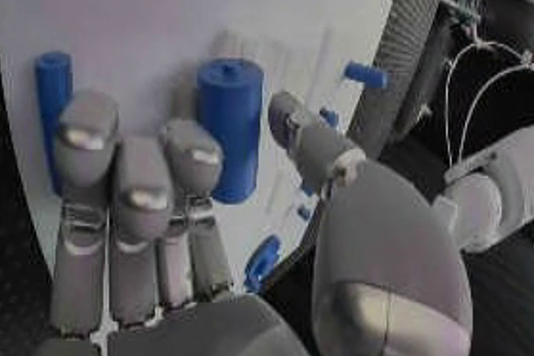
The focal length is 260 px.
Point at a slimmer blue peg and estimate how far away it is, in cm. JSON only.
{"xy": [52, 90], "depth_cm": 7.9}
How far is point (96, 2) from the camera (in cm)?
9.1
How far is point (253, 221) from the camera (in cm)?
28.4
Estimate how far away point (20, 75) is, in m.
0.080
